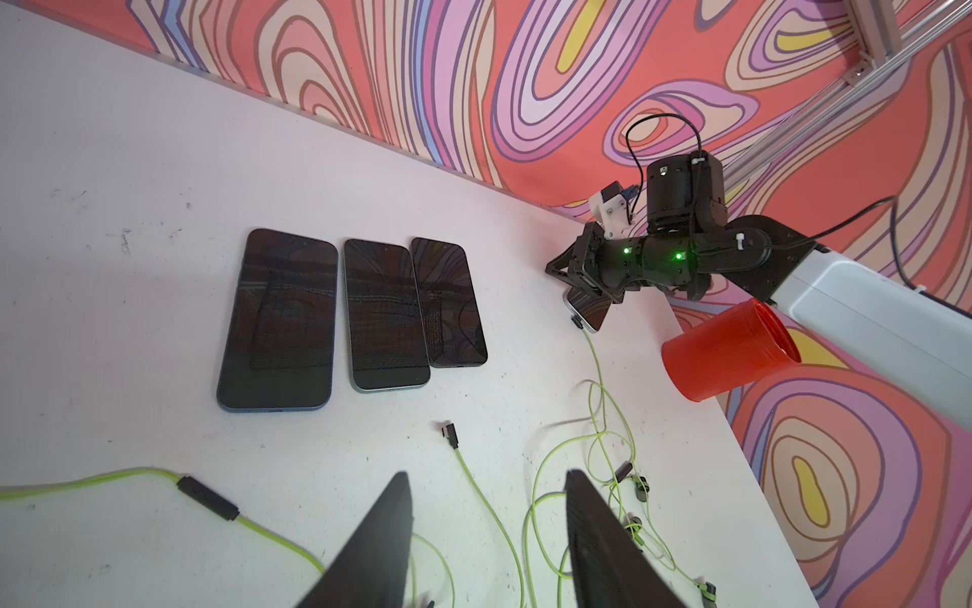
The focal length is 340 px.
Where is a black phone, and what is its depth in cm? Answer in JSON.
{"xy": [390, 359], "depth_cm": 30.5}
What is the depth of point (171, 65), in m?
0.360
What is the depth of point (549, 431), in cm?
37.3
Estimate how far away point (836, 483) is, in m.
0.522
